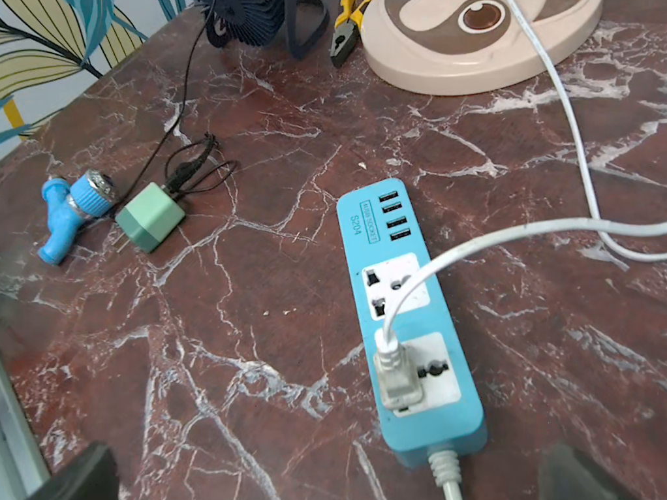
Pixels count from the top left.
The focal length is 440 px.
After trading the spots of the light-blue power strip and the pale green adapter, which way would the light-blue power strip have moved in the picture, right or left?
left

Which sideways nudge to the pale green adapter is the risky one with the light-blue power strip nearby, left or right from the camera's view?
right

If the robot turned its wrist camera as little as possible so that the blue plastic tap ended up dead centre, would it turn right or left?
left

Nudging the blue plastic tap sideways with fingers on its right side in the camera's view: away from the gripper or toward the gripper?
away from the gripper

